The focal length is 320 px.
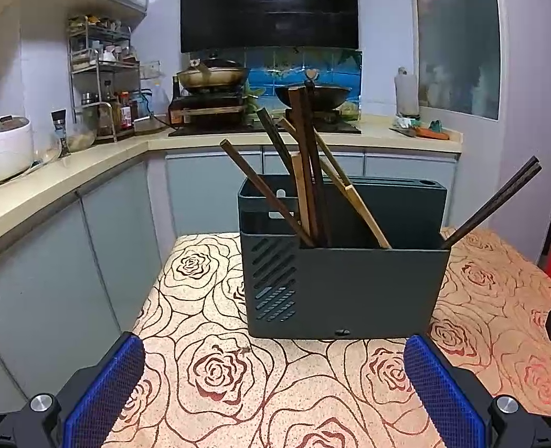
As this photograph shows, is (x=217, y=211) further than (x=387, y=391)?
Yes

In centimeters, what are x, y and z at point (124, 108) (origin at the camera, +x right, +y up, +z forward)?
(-69.6, 54.4, 132.0)

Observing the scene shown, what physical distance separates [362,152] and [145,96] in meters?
1.043

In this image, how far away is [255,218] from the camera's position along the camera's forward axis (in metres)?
0.293

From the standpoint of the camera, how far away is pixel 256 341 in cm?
33.8

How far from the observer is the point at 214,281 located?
1.473 ft

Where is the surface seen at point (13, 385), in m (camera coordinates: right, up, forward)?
(-0.518, -0.306, 0.418)

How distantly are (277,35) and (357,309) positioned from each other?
55.13 inches

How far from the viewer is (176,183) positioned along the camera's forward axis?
118.0 centimetres

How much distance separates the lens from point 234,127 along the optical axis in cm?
123.2

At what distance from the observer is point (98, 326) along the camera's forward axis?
786 millimetres

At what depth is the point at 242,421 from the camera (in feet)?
0.787

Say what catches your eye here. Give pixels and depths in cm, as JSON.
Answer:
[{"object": "dark green utensil holder", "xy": [346, 287], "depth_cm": 30.8}, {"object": "rose-patterned table", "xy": [273, 424], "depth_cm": 23.8}]

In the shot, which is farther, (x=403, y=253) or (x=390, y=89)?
(x=390, y=89)

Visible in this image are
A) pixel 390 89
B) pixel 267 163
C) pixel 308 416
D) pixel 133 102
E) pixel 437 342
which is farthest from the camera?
pixel 390 89

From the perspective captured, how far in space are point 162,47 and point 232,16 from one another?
0.424m

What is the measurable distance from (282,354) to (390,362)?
11.4 centimetres

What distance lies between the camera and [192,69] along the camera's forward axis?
118.6cm
